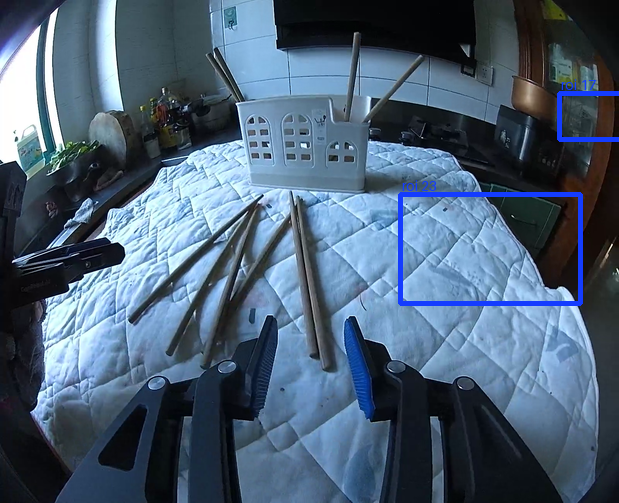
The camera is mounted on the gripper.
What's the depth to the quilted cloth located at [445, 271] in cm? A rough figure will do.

21 cm

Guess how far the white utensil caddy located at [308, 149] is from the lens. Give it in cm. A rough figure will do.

31 cm

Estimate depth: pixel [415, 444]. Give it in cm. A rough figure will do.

4 cm

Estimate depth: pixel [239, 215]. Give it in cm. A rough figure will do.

29 cm

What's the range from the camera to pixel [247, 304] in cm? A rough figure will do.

20 cm

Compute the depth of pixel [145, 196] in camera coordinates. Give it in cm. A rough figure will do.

41 cm

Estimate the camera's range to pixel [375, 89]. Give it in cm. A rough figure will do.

85 cm

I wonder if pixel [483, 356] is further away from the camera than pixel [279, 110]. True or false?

False

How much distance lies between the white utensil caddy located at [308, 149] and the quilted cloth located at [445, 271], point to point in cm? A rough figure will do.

24 cm

